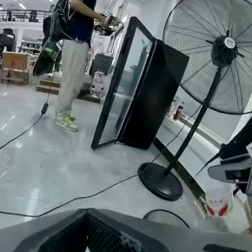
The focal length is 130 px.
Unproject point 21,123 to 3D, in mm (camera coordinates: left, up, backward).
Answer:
(1040, 65, -1064)

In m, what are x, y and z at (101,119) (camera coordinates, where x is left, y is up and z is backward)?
(0.178, 0.052, -1.001)

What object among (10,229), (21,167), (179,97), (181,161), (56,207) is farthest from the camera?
(179,97)

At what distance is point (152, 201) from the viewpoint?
833mm

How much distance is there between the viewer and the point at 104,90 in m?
2.984

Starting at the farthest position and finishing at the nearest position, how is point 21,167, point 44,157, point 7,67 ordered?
point 7,67, point 44,157, point 21,167

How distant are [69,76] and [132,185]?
42.24 inches

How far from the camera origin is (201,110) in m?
0.906

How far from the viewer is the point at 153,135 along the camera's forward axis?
146.9cm

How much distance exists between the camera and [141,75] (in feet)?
3.886

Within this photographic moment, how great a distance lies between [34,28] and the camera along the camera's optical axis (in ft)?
10.465

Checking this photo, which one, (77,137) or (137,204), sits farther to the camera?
(77,137)

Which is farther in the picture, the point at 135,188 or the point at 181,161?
the point at 181,161

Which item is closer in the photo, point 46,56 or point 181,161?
point 46,56

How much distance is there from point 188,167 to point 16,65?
144.14 inches

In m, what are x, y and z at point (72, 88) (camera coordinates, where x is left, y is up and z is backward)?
(0.484, 0.363, -1.169)

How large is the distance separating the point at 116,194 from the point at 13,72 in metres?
3.576

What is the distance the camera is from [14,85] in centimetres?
230.9

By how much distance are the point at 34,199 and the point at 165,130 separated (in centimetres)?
154.4

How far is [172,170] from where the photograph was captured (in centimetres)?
134.7

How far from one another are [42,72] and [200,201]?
188.5 cm

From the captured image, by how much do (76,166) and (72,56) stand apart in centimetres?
93.3

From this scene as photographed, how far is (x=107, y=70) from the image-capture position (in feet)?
11.273
